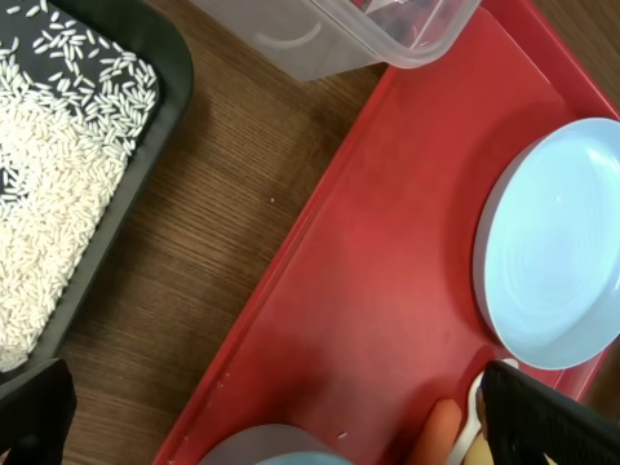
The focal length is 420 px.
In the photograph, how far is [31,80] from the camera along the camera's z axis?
0.177 metres

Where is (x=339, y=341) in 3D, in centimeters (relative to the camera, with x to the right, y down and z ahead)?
(1.8, 6.9, 26.6)

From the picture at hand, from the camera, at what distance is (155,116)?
20.1cm

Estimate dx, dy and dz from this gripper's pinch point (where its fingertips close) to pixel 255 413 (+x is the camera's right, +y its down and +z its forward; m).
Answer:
(-0.025, 0.075, 0.154)

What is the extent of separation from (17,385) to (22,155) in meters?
0.143

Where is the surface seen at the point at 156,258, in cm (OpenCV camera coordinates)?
(-8.1, 1.4, 21.5)

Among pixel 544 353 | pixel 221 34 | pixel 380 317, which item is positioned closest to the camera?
pixel 221 34

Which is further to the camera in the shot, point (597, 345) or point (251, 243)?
point (597, 345)

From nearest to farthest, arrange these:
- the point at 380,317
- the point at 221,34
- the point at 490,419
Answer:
1. the point at 490,419
2. the point at 221,34
3. the point at 380,317

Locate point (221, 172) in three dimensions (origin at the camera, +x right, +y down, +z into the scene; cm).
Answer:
(-4.8, -3.2, 22.2)

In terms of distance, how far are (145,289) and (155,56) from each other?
11.6cm

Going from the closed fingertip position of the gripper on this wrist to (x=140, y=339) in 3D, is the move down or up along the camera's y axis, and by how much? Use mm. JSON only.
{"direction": "down", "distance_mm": 23}

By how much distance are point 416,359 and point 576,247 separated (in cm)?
16.2

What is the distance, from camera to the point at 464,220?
0.964ft

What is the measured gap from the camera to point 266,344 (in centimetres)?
24.5

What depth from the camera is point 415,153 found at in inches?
10.60

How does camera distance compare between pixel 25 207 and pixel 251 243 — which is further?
pixel 251 243

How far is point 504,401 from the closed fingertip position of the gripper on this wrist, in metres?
0.048

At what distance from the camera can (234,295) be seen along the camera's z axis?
0.771 feet

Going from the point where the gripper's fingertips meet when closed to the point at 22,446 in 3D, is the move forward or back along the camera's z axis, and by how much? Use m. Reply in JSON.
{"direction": "back", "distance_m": 0.018}

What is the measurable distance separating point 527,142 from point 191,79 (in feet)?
0.801

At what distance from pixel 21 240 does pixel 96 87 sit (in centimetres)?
7.9

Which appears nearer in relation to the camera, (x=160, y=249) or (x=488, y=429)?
(x=488, y=429)

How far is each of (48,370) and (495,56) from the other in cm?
30.5

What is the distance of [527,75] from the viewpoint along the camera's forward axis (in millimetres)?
299

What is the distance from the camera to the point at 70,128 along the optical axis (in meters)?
0.185

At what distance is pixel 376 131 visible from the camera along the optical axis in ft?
0.838
